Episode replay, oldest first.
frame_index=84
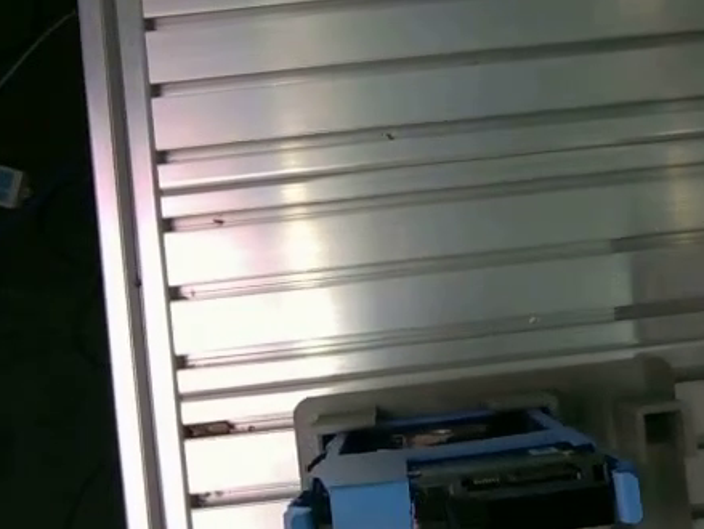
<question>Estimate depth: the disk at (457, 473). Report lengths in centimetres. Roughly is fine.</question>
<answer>21</answer>
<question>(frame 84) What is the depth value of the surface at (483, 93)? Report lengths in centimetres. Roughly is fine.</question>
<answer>37</answer>
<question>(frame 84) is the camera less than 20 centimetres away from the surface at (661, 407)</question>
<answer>no</answer>
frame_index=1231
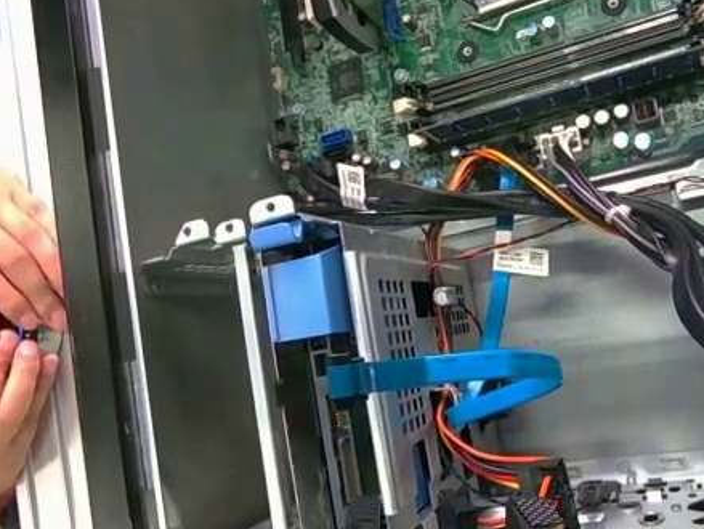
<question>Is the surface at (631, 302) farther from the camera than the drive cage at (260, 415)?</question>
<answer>yes</answer>
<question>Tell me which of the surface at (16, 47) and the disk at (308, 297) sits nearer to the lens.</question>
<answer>disk at (308, 297)</answer>
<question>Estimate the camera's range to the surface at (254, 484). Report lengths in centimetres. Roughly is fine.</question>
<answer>29</answer>
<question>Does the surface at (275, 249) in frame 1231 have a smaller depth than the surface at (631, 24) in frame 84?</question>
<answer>yes</answer>
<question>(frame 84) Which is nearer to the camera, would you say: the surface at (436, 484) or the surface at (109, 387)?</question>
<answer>surface at (436, 484)</answer>
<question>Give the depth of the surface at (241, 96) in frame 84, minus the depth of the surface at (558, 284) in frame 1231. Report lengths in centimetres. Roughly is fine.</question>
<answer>6</answer>
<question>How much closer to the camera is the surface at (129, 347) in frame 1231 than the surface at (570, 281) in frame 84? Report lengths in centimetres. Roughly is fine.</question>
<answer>13</answer>
